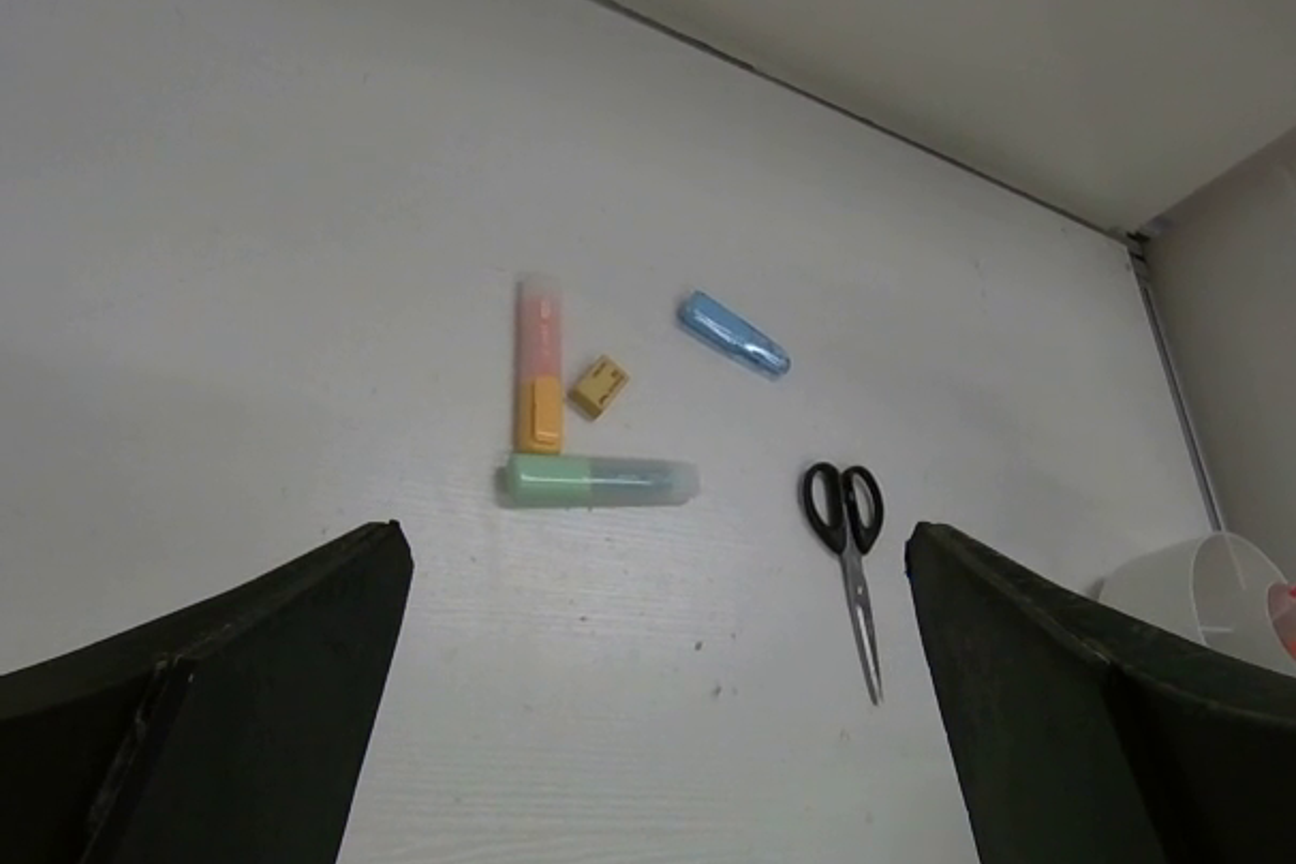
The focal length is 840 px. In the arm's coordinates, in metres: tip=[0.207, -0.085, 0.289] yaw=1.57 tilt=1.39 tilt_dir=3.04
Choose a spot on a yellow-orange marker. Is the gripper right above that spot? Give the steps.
Yellow-orange marker: at (540, 435)
Spot straight below the gripper: (381, 741)
Gap right in the image ≈ 0.056 m
Gap up in the image ≈ 0.161 m
Image right, in the arm's axes = (cos(yaw), sin(yaw)) = (cos(1.57), sin(1.57)) = (0.001, 1.000)
Image up, in the arm's axes = (-sin(yaw), cos(yaw)) = (-1.000, 0.001)
Move = gap right × image right + gap up × image up = 0.056 × (0.001, 1.000) + 0.161 × (-1.000, 0.001) = (-0.161, 0.056) m
New position = tip + move = (0.207, -0.085) + (-0.161, 0.056) = (0.046, -0.029) m
Distance to move = √((-0.161)² + 0.056²) = 0.170 m
Lined up (within 0.02 m)? 0.170 ≥ 0.02, so no
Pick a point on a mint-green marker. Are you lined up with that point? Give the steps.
Mint-green marker: at (540, 480)
Spot straight below the gripper: (381, 741)
Gap right in the image ≈ 0.058 m
Gap up in the image ≈ 0.135 m
Image right, in the arm's axes = (cos(yaw), sin(yaw)) = (cos(1.57), sin(1.57)) = (0.001, 1.000)
Image up, in the arm's axes = (-sin(yaw), cos(yaw)) = (-1.000, 0.001)
Move = gap right × image right + gap up × image up = 0.058 × (0.001, 1.000) + 0.135 × (-1.000, 0.001) = (-0.135, 0.058) m
New position = tip + move = (0.207, -0.085) + (-0.135, 0.058) = (0.072, -0.027) m
Distance to move = √((-0.135)² + 0.058²) = 0.147 m
Lined up (within 0.02 m)? 0.147 ≥ 0.02, so no
